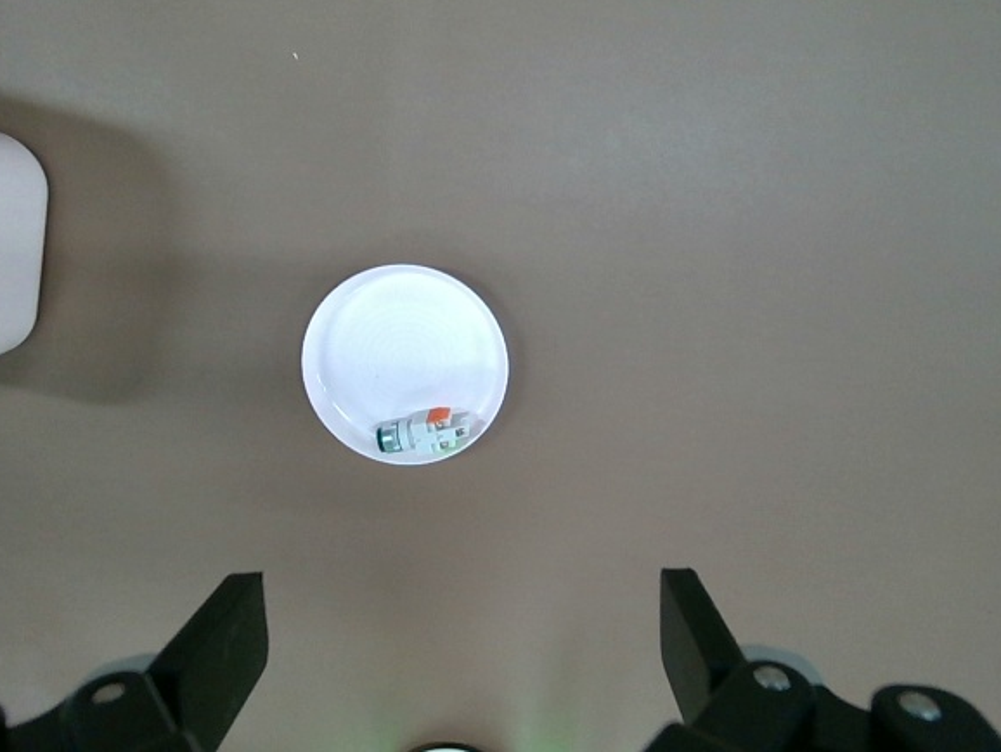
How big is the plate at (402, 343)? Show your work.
Physical span ~ 18.4 cm
Opposite edges: (302, 364), (508, 364)
Apparent span = 508 - 302 = 206 px
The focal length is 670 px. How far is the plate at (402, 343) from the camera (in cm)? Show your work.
Distance from the camera = focal length * physical span / apparent span = 670 * 18.4 / 206 = 59.8 cm
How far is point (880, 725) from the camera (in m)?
0.094
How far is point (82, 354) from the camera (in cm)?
62.0
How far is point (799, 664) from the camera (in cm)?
67.1
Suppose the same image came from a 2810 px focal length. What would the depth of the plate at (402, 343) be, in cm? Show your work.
Distance from the camera = focal length * physical span / apparent span = 2810 * 18.4 / 206 = 251.0 cm
